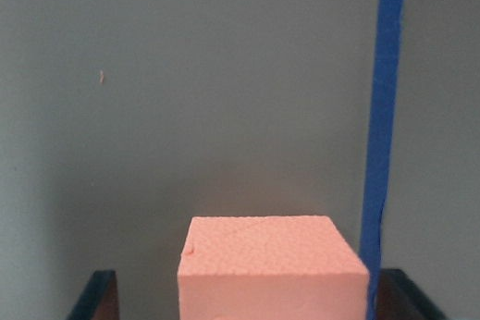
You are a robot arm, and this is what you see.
The Euclidean distance from the gripper fingertips to the orange block is 3 centimeters.
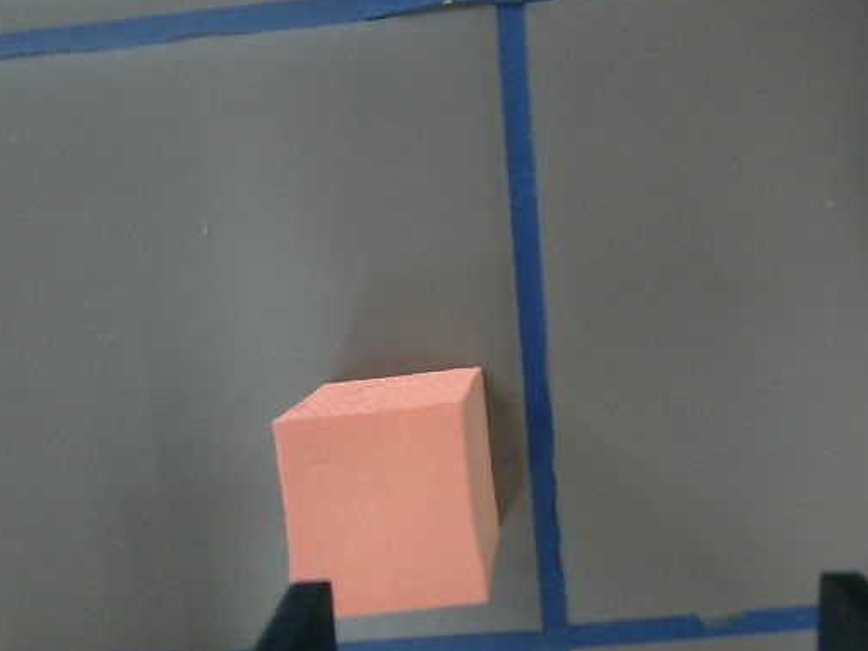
The Euclidean distance from the gripper fingertips to the orange block is 9 centimeters.
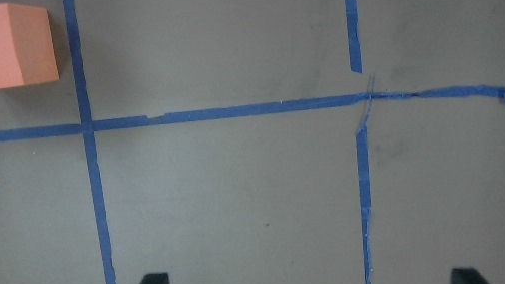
The Euclidean distance from the gripper fingertips to the orange block is 30 centimeters.
